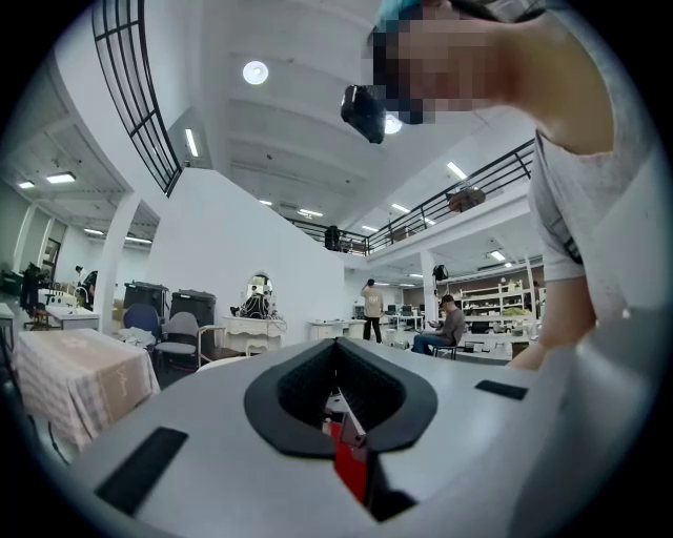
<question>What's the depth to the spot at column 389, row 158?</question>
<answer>Roughly 4.84 m.</answer>
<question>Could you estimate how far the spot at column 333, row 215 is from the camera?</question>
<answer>Roughly 8.48 m.</answer>
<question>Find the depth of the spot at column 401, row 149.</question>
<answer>Roughly 4.36 m.</answer>
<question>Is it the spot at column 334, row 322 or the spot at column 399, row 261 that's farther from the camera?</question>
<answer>The spot at column 399, row 261.</answer>
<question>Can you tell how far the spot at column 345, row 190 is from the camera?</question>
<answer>Roughly 6.67 m.</answer>
